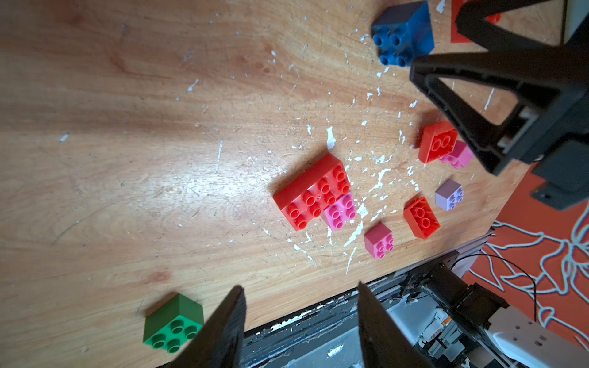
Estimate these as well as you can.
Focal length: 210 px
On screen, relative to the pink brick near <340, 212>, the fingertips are lower.
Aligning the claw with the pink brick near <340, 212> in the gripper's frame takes 4.1 centimetres right and 2.9 centimetres down.
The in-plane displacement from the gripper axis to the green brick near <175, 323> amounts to 9.7 centimetres left and 8.2 centimetres down.
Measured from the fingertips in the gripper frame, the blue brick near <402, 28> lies 6.9 centimetres right, 10.9 centimetres up and 10.1 centimetres forward.
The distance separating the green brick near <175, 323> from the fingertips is 13.2 centimetres.
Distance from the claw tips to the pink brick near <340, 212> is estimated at 11.3 centimetres.
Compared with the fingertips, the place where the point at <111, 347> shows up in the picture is lower.
